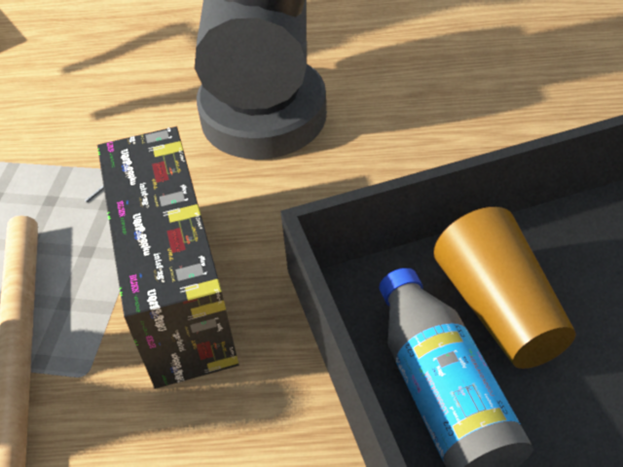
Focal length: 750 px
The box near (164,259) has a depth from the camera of five hundred six millimetres.
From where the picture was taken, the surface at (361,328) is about five hundred seventy-four millimetres away.
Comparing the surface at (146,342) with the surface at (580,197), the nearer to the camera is the surface at (146,342).
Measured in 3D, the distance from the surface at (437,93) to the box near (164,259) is three hundred seventy millimetres.
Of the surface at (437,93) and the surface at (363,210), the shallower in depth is the surface at (363,210).
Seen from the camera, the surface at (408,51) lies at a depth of eight hundred one millimetres.
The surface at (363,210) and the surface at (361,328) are ninety millimetres apart.
